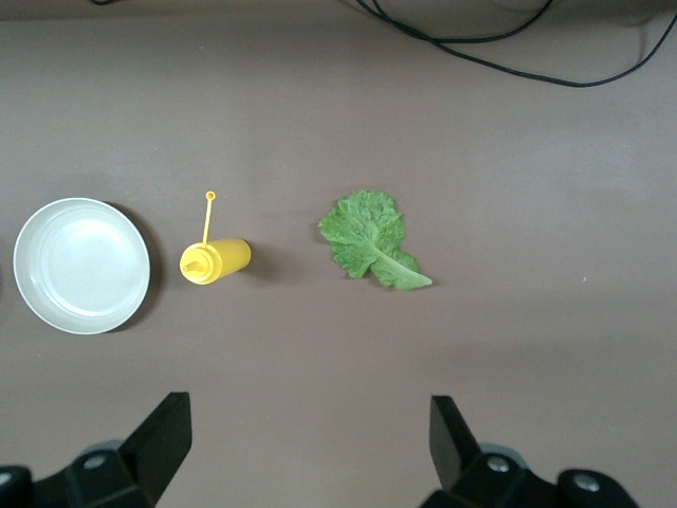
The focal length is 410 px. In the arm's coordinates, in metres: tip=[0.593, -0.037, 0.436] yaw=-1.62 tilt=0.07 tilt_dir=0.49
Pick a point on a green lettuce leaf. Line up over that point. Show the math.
Green lettuce leaf: pixel (363, 228)
Spot straight below the gripper: (342, 280)
Gap right in the picture ~ 0.030 m
Gap up in the picture ~ 0.075 m
Picture right, in the arm's axes = (cos(yaw), sin(yaw)) = (cos(-1.62), sin(-1.62)) = (-0.049, -0.999)
Picture up, in the arm's axes = (-sin(yaw), cos(yaw)) = (0.999, -0.049)
Move = gap right * picture right + gap up * picture up = 0.030 * (-0.049, -0.999) + 0.075 * (0.999, -0.049) = (0.073, -0.034) m
Goal = tip + move = (0.593, -0.037) + (0.073, -0.034) = (0.666, -0.071) m
Distance to move = sqrt(0.073**2 + (-0.034)**2) = 0.081 m
Lined up already (within 0.02 m)? 0.081 >= 0.02, so no
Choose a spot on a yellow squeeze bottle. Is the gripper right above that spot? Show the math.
Yellow squeeze bottle: pixel (207, 261)
Spot straight below the gripper: (342, 280)
Gap right in the picture ~ -0.144 m
Gap up in the picture ~ 0.038 m
Picture right, in the arm's axes = (cos(yaw), sin(yaw)) = (cos(-1.62), sin(-1.62)) = (-0.049, -0.999)
Picture up, in the arm's axes = (-sin(yaw), cos(yaw)) = (0.999, -0.049)
Move = gap right * picture right + gap up * picture up = -0.144 * (-0.049, -0.999) + 0.038 * (0.999, -0.049) = (0.045, 0.142) m
Goal = tip + move = (0.593, -0.037) + (0.045, 0.142) = (0.638, 0.105) m
Distance to move = sqrt(0.045**2 + 0.142**2) = 0.149 m
Lined up (within 0.02 m)? 0.149 >= 0.02, so no
